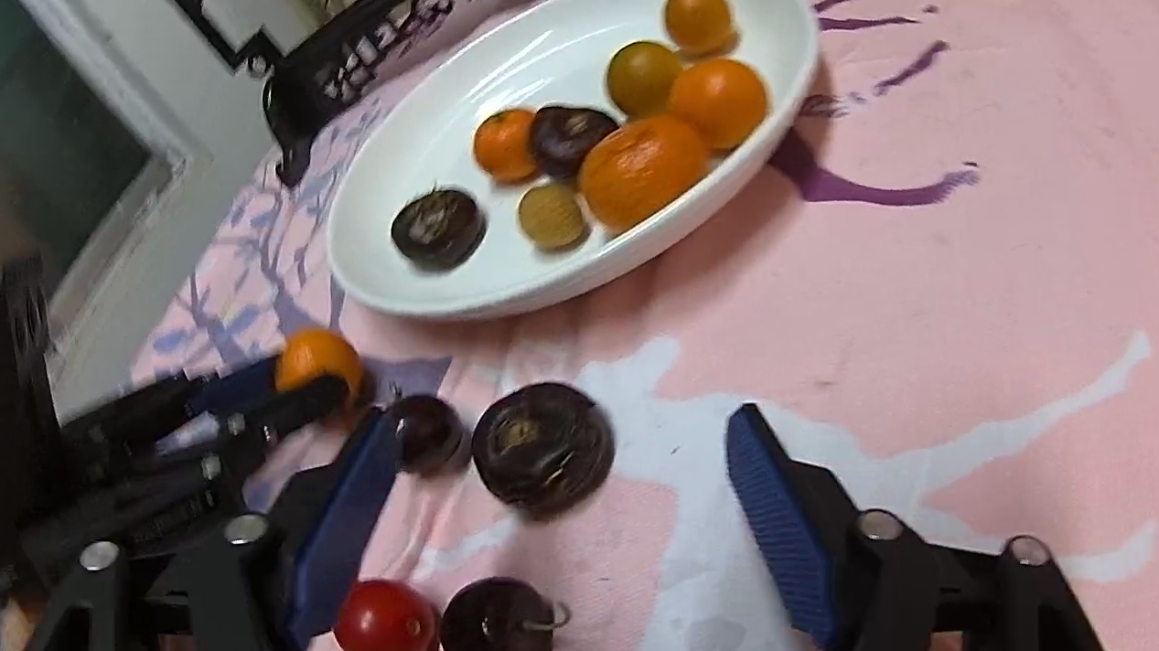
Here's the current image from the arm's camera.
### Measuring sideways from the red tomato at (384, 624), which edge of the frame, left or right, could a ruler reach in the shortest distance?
Left.

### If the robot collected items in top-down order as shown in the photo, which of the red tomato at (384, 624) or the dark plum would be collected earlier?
The dark plum.

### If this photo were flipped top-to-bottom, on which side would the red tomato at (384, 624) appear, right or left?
Left.

